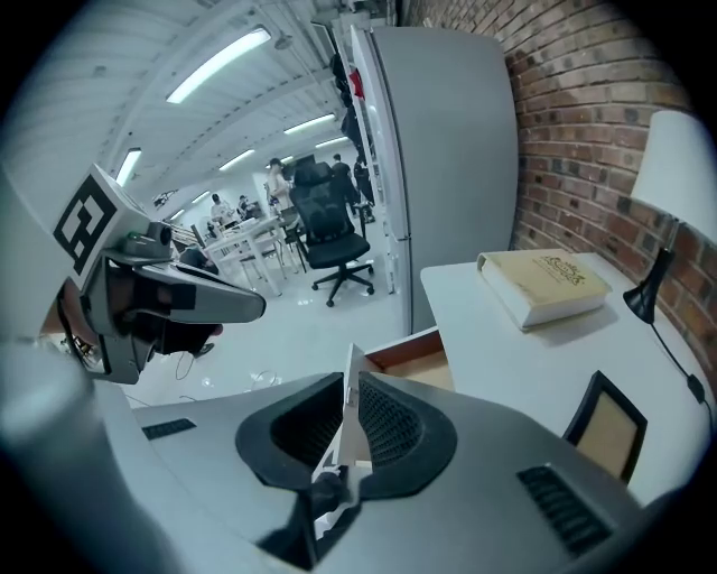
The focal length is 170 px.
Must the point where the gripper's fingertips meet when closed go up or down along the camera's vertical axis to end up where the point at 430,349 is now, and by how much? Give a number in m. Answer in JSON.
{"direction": "down", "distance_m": 0.116}

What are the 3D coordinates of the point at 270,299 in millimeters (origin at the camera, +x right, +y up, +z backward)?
(-987, -129, -1804)

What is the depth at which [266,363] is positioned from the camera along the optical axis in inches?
43.70

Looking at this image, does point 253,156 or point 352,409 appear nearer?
point 352,409

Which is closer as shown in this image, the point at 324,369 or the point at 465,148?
the point at 465,148

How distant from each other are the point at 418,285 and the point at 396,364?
42.7cm

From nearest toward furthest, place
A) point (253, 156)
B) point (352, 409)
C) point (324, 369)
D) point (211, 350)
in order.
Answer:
point (352, 409)
point (324, 369)
point (211, 350)
point (253, 156)

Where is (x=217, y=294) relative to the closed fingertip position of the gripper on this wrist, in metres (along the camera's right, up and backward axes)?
(-0.099, 0.049, -0.001)

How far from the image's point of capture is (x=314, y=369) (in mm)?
1013

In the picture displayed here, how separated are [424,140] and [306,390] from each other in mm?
708

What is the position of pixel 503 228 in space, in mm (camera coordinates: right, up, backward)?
(647, 268, -592)

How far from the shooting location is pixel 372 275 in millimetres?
1747

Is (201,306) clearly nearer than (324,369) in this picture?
Yes

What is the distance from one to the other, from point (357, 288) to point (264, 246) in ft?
3.77

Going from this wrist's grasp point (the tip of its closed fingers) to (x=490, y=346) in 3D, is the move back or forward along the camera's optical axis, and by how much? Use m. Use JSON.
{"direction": "forward", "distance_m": 0.074}

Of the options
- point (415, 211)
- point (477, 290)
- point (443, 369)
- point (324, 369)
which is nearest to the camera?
point (477, 290)

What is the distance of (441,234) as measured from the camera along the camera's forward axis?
638 millimetres

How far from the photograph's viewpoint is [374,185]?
0.98m

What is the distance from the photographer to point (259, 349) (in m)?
1.24

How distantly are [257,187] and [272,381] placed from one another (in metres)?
4.46

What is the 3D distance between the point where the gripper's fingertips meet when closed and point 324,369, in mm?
1024

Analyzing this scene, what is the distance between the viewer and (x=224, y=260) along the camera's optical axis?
1.70 meters

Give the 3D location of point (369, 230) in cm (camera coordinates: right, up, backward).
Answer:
(20.7, 103.1, -291.1)

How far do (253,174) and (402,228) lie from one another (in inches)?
185.48

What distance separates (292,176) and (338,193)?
44.4 cm

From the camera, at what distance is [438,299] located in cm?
27.5

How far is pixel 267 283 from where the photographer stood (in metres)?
2.17
